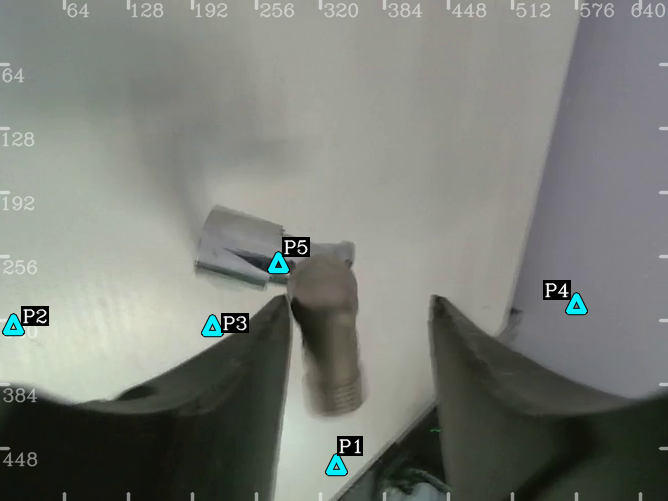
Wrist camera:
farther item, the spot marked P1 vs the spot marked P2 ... the spot marked P1
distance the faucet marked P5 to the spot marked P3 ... 8.6 cm
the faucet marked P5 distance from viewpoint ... 17.7 cm
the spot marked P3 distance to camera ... 24.3 cm
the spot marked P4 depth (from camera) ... 68.8 cm
